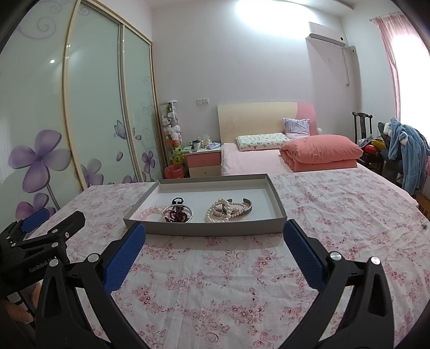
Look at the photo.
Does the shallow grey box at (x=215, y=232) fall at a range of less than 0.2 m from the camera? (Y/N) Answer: N
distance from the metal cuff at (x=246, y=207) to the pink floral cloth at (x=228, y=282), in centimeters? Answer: 19.4 cm
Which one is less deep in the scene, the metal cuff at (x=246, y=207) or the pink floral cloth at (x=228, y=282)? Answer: the pink floral cloth
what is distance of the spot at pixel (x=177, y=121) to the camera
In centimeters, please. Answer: 231.7 cm
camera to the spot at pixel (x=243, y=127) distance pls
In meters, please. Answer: 2.242 m
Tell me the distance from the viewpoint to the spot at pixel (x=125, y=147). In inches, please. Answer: 58.6 in
